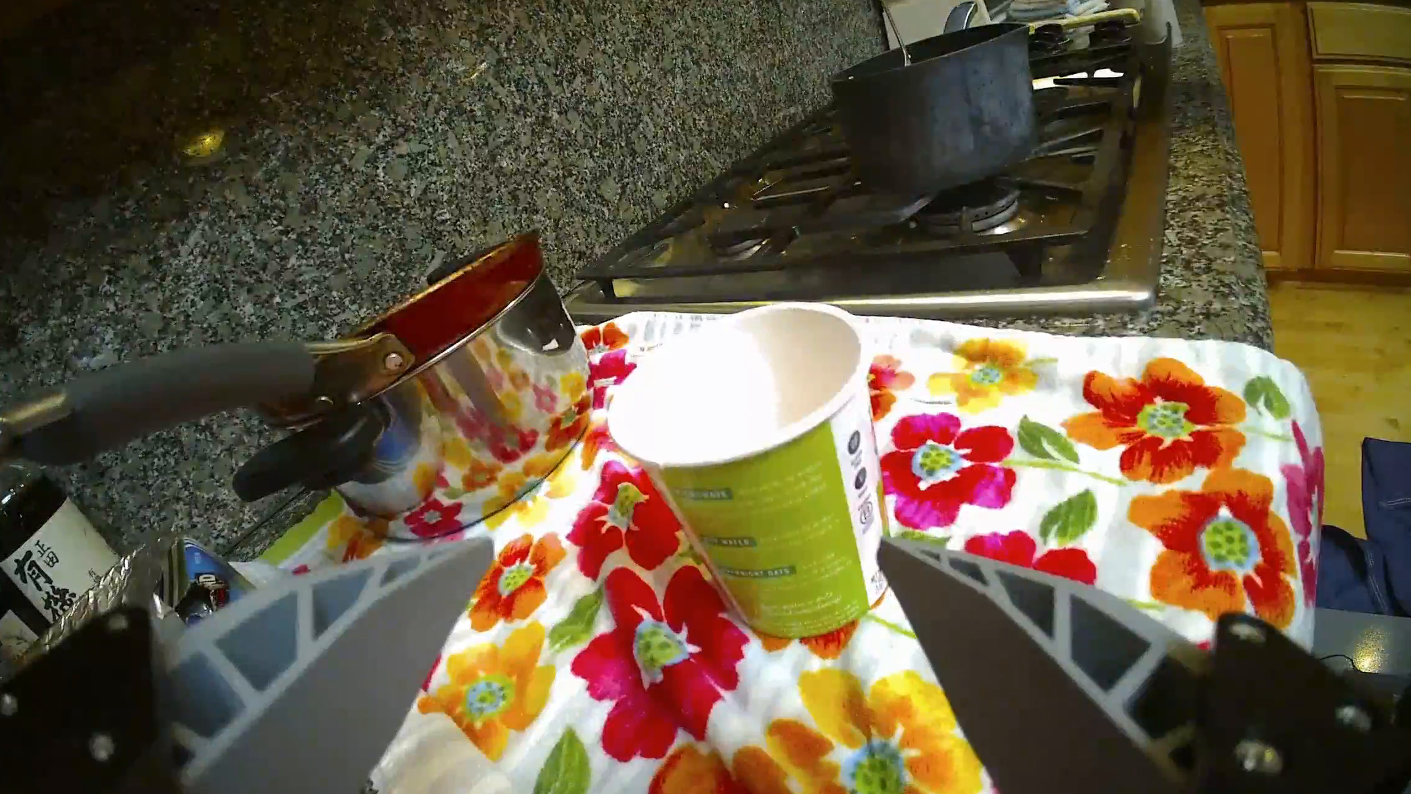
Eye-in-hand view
Where along the depth axis is the white paper cup at (757, 454), counting from the camera? about 15.7 cm
Does the white paper cup at (757, 454) measure wider than 4 cm across? True or false? true
Actual length of the white paper cup at (757, 454), please. about 11.4 cm
